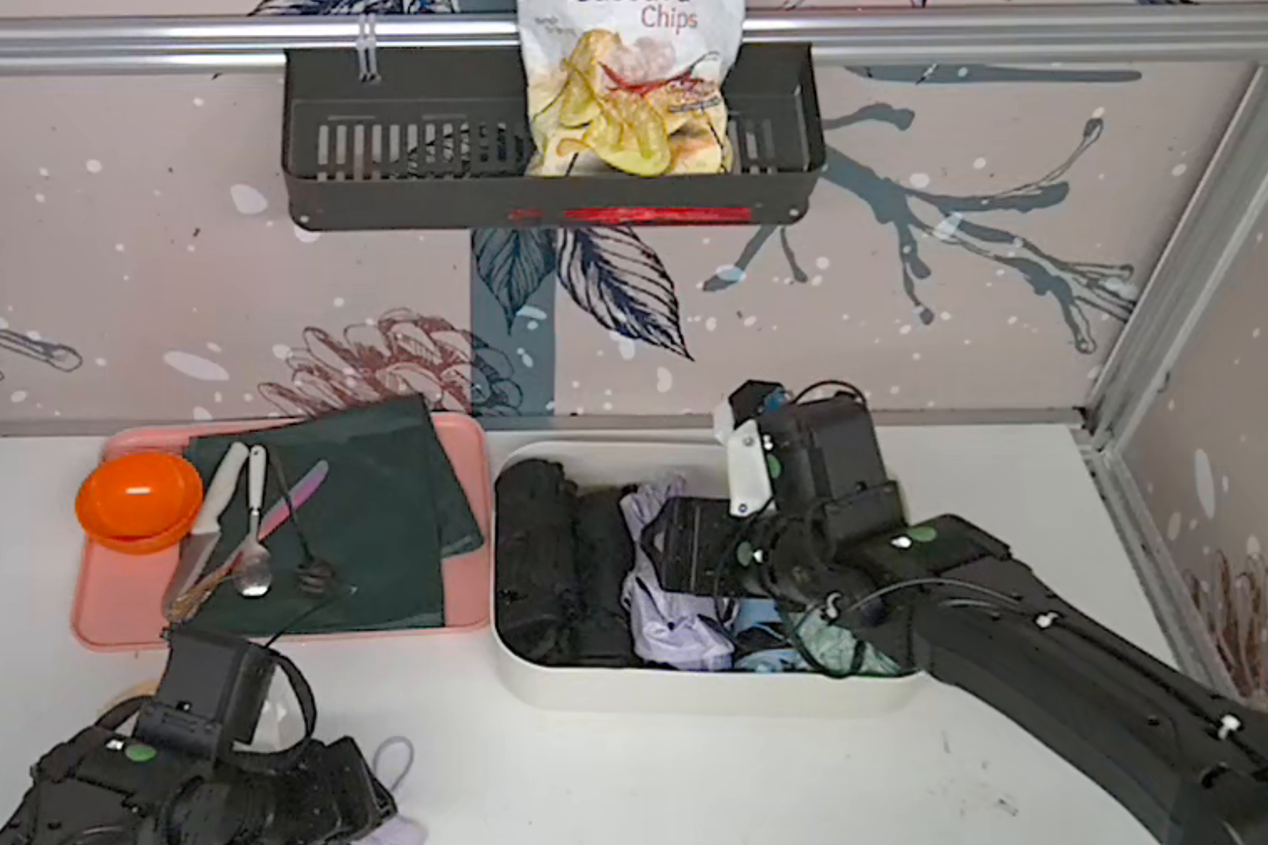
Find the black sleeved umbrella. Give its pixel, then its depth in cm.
(534, 499), 104.0 cm
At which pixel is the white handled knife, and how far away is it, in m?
(201, 541), 1.134 m
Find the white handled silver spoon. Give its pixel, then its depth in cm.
(253, 568), 111.8 cm
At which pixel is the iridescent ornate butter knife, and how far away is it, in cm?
(206, 589), 110.0 cm
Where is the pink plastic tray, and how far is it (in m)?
(161, 437), 1.221 m
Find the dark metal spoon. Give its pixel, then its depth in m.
(313, 574), 1.094 m
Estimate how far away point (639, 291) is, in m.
1.195
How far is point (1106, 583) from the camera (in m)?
1.129
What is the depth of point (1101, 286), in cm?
119.7
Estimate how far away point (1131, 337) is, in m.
1.198
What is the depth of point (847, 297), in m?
1.195
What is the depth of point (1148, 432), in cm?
124.0
